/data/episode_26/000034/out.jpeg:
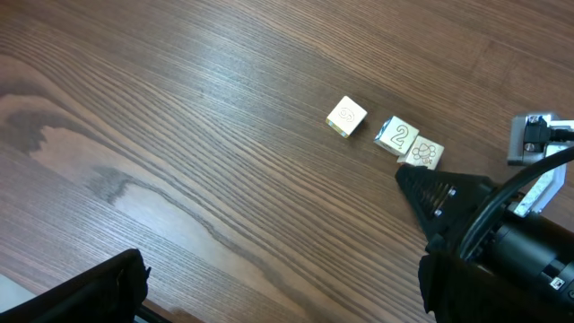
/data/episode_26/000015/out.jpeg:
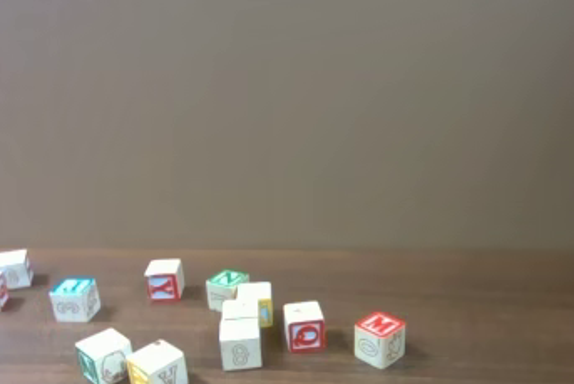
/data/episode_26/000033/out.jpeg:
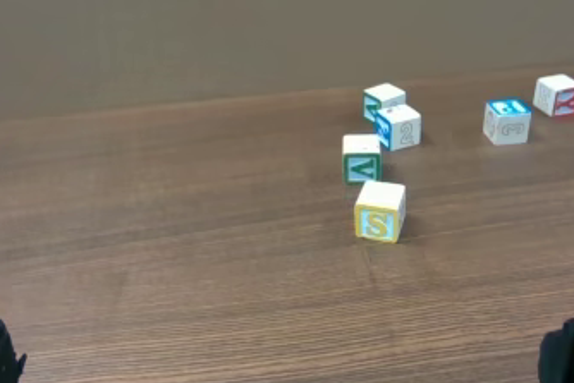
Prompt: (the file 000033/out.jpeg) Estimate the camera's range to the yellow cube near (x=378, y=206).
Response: 37.8 centimetres from the camera.

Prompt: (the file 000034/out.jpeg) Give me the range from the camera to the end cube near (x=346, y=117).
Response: The camera is 29.6 centimetres from the end cube near (x=346, y=117).

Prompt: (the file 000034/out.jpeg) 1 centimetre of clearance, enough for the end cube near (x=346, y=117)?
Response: No

